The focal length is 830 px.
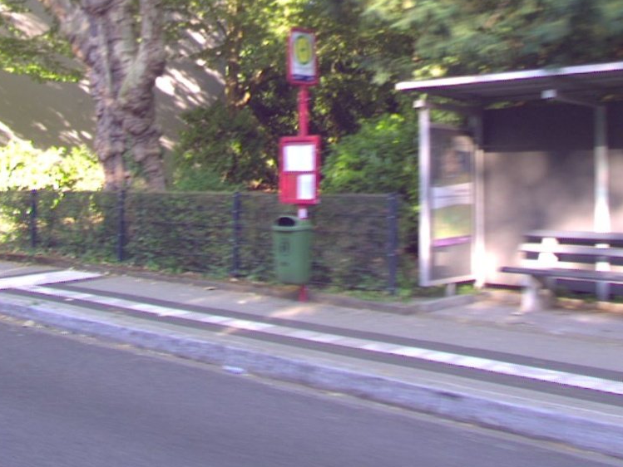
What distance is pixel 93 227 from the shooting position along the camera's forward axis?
42.6 feet

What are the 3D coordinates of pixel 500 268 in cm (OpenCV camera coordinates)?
(218, 38, 972)

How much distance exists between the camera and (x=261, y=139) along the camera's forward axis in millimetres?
20558

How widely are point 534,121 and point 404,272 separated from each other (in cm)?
274

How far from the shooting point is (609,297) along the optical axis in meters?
8.83

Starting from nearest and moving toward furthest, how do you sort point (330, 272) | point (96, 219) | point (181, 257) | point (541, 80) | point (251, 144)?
point (541, 80) < point (330, 272) < point (181, 257) < point (96, 219) < point (251, 144)

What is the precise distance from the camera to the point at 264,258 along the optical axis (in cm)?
1073

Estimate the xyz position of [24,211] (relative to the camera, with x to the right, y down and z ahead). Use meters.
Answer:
(-4.93, -0.38, 14.19)

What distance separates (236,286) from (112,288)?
1711mm

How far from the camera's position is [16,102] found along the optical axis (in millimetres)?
24262

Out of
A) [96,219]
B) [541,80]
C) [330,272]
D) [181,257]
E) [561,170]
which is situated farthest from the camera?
[96,219]

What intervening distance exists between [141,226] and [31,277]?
168 cm

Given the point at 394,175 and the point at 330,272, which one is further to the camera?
the point at 394,175

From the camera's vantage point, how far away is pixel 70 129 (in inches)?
1016

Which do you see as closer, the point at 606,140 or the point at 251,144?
the point at 606,140

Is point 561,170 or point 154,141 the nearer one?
point 561,170

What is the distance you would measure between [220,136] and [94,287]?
31.7 feet

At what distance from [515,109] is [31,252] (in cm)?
824

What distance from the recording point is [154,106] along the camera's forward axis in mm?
13419

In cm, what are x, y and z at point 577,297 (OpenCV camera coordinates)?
(286, 67, 910)

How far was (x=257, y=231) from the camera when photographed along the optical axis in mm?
10567

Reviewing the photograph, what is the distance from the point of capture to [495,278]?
9.75 meters

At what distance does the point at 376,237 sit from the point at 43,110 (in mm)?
18411
